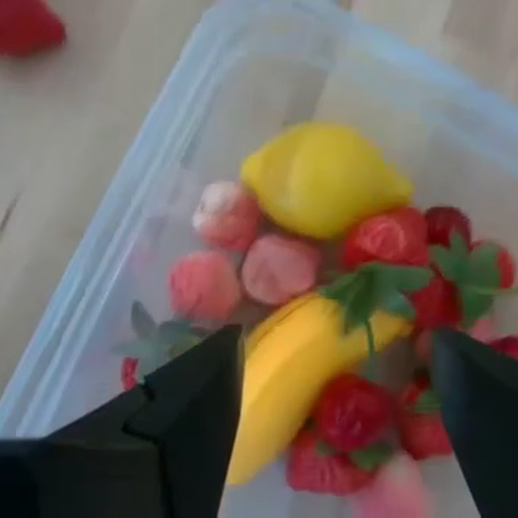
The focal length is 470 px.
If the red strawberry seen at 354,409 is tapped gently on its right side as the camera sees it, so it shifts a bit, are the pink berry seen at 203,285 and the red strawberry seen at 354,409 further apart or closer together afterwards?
closer together
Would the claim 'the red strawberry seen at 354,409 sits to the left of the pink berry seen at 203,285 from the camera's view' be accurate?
no
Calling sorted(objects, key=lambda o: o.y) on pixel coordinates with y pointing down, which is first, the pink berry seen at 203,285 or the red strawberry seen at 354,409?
the pink berry
